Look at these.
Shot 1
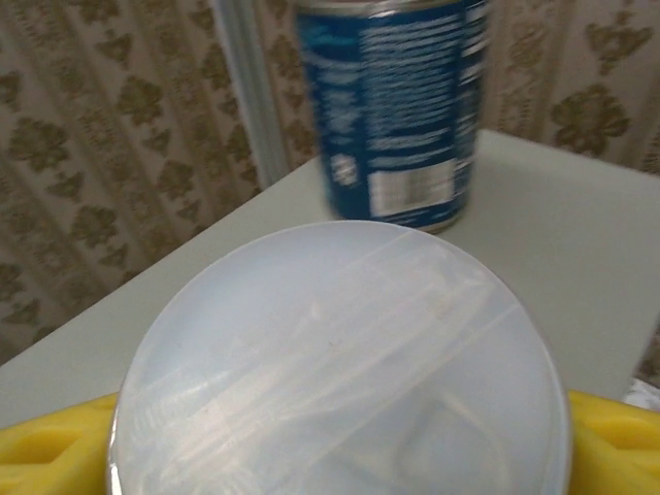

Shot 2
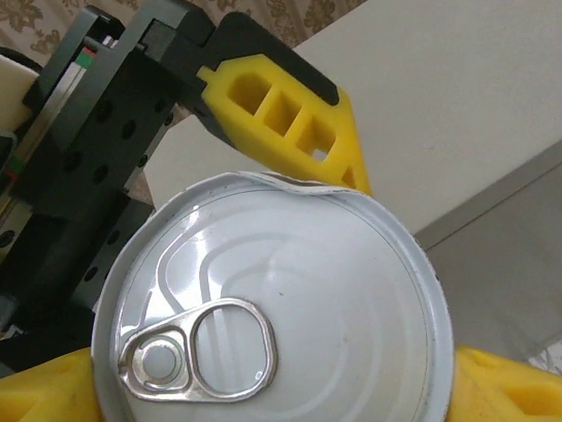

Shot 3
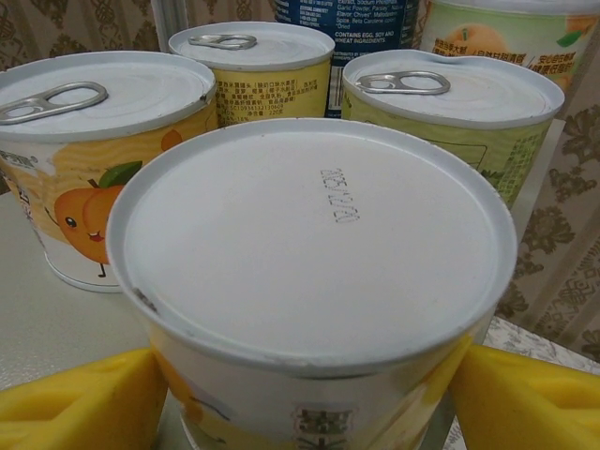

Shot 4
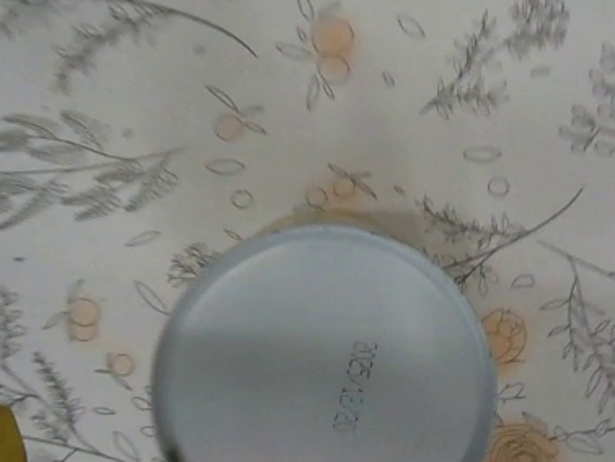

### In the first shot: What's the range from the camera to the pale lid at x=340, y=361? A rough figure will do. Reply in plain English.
Roughly 7 centimeters.

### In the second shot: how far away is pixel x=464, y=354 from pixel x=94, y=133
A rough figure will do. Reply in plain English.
Close to 11 centimeters.

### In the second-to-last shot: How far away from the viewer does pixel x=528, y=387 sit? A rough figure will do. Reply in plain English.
About 7 centimeters.

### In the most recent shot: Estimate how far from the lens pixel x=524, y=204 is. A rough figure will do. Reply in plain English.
About 20 centimeters from the camera.

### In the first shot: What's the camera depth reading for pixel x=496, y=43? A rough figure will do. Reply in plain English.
Roughly 40 centimeters from the viewpoint.

